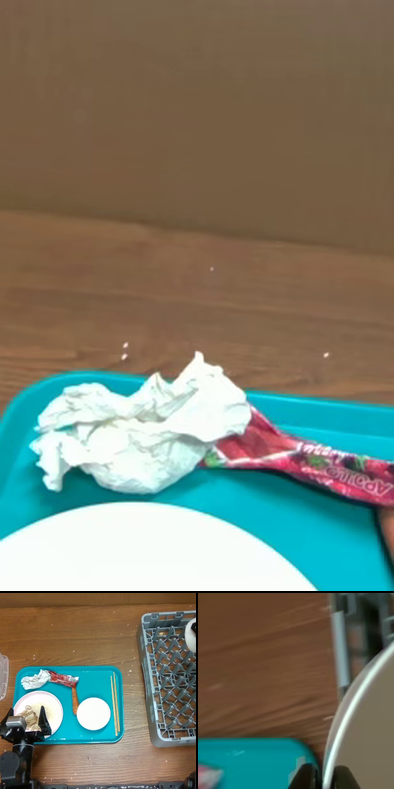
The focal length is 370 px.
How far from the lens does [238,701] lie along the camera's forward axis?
1.740 ft

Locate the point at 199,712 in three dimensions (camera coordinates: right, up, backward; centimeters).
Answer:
(-14.4, -3.0, -57.9)

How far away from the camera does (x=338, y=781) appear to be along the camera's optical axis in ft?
0.275

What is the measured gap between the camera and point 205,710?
572 millimetres

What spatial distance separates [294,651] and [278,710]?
0.079 meters

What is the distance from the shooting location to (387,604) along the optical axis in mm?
379

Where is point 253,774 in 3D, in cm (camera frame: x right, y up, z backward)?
(-5.3, -10.6, -49.5)

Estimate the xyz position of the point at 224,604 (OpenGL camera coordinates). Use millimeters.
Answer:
(-109, 134, -572)

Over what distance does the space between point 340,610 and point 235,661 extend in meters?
0.258

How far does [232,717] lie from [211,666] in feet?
0.311

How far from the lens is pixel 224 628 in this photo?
1.855 ft

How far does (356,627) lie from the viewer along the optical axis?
1.098 feet

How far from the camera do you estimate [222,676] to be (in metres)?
0.557

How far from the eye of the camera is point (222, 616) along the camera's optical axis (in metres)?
0.573

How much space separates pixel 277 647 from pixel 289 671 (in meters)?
0.041

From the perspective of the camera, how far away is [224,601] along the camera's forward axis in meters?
0.573
